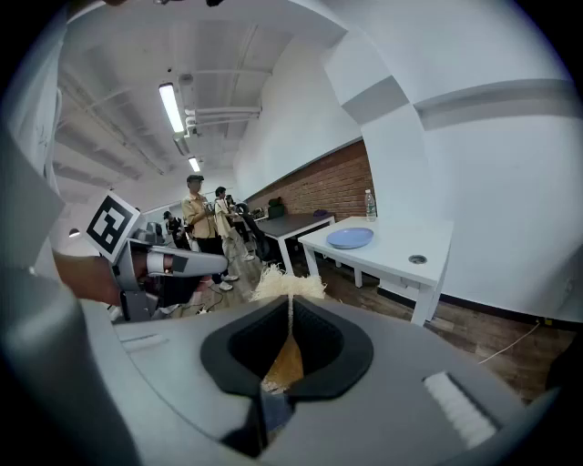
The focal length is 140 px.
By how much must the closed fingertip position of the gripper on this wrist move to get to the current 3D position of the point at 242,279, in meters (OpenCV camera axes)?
(-0.740, 0.751, 1.843)

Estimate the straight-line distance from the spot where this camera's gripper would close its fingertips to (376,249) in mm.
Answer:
555

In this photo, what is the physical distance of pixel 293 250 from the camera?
2.294 meters

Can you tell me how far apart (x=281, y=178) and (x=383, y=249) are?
6.703 ft

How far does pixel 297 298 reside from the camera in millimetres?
95

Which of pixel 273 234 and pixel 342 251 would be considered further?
pixel 273 234

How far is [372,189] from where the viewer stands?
112.9 cm

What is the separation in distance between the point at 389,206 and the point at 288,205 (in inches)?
71.02

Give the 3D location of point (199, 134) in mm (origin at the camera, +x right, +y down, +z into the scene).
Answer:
(-2180, -2177, 2509)

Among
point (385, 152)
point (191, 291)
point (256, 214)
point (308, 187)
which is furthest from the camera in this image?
point (256, 214)

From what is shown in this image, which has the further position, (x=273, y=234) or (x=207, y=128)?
(x=207, y=128)

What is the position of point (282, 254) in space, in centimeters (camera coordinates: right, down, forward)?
(-9.0, 26.9, 133.3)

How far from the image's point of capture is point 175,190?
3669mm

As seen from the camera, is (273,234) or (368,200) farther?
(273,234)

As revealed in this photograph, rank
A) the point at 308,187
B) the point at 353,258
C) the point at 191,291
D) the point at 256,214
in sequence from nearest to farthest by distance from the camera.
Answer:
the point at 191,291
the point at 353,258
the point at 308,187
the point at 256,214

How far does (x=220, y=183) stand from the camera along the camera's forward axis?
4558 mm

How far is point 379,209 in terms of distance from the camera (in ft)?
3.098

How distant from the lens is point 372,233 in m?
0.622

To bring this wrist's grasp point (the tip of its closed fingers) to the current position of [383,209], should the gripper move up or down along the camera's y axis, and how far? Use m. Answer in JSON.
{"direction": "up", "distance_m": 0.181}

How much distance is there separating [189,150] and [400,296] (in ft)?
16.202

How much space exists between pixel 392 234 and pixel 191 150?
4.530m

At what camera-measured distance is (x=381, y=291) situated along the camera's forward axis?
107.1 cm

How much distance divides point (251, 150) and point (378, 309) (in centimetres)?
354.3

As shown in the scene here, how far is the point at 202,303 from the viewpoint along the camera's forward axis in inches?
58.25

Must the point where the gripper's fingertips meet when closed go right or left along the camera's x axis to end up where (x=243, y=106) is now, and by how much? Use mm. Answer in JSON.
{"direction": "left", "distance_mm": 843}

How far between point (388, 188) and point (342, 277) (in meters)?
1.075

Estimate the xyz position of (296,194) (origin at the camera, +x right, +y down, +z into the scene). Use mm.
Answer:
(71, -523, 2168)
